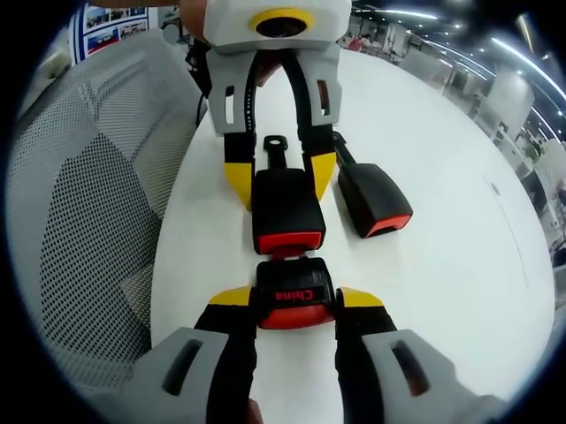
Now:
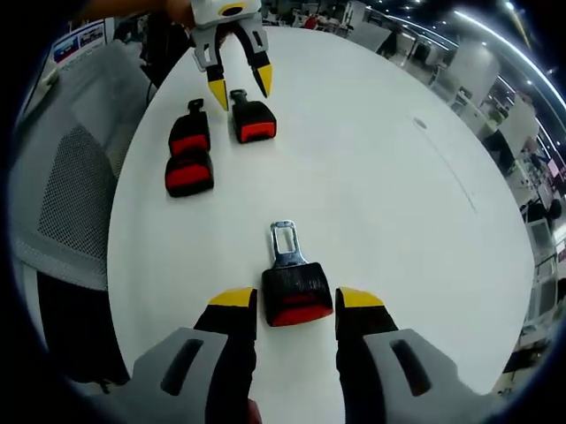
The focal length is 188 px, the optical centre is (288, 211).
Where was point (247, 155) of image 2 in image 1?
[374, 257]
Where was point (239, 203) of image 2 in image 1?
hidden
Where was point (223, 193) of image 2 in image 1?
hidden
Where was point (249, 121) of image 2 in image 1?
[389, 211]
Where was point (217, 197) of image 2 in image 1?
hidden
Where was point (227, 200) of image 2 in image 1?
hidden
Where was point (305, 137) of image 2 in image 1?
[426, 226]
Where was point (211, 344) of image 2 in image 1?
on the gripper
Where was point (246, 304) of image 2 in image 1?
on the gripper
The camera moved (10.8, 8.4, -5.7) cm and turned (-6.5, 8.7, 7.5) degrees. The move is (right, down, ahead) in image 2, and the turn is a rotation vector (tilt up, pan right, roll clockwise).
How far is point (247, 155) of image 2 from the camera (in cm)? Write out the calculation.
Match in image 1: (374, 257)
Lens distortion: too large to triangulate
Depth ≈ 22.4 cm
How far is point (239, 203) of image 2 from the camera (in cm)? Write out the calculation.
Match in image 1: hidden, so can't triangulate
Depth ≈ 19.0 cm
